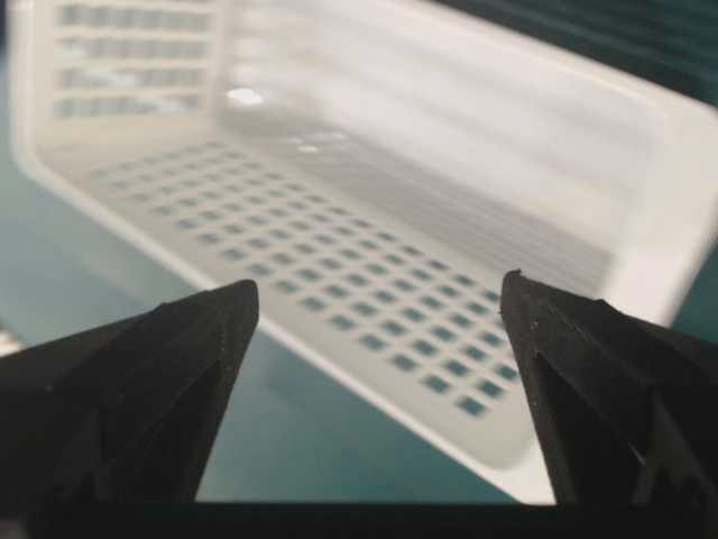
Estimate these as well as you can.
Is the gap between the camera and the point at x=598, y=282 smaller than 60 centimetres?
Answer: Yes
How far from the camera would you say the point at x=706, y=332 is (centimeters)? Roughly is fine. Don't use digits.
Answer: Thirty-one centimetres
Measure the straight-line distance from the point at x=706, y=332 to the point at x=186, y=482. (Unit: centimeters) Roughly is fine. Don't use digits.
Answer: Twenty-six centimetres
